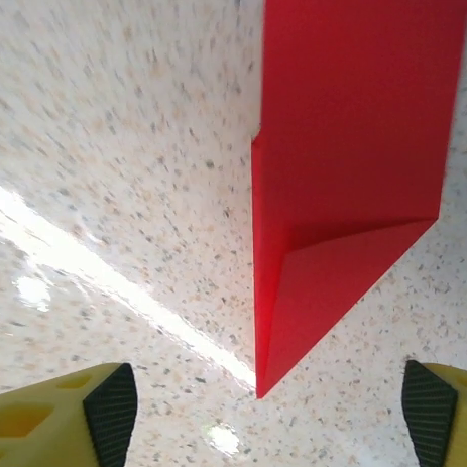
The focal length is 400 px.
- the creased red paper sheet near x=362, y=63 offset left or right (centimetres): right by 4
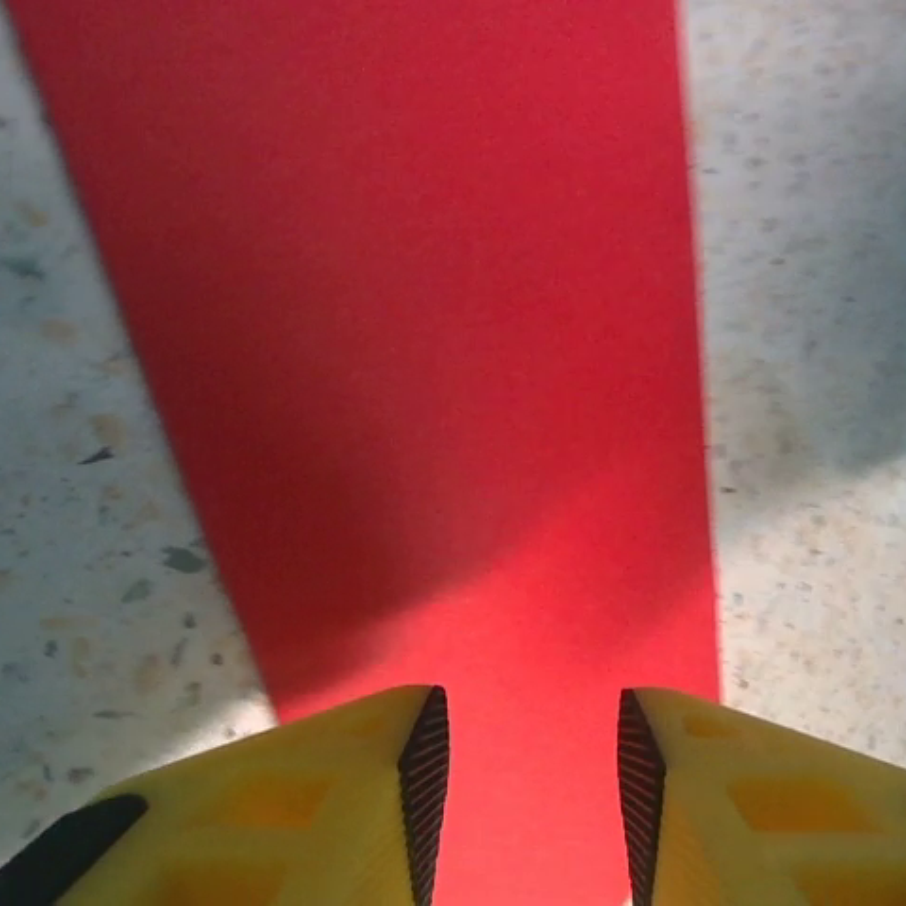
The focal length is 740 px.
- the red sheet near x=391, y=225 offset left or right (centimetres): left by 2
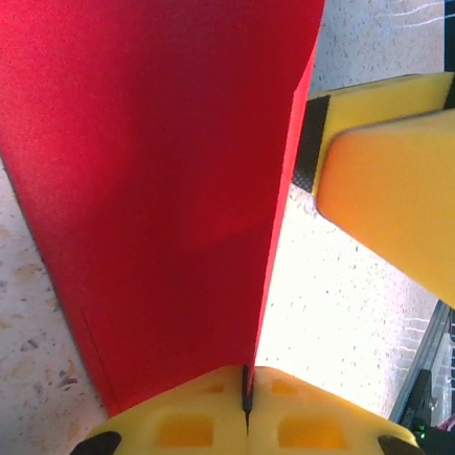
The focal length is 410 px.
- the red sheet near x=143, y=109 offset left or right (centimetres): left by 2
